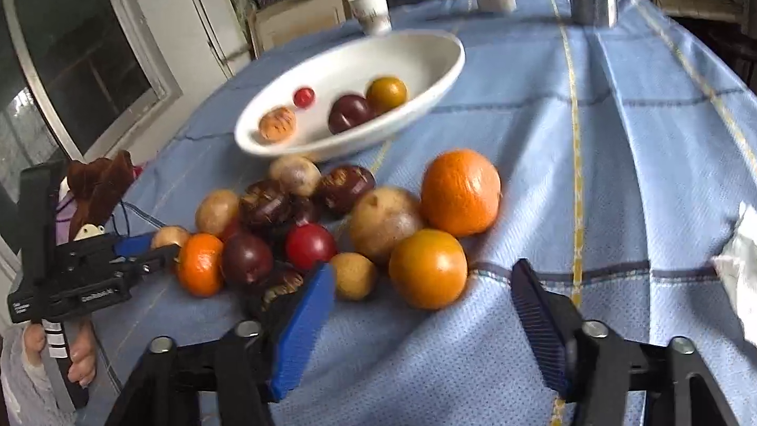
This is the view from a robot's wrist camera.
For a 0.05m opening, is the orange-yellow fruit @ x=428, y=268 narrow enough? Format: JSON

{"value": true}

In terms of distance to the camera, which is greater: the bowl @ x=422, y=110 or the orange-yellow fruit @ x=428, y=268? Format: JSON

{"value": "bowl"}

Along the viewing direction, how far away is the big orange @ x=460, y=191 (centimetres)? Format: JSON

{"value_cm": 16}

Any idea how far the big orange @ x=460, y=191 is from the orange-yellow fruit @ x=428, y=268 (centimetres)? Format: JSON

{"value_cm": 4}

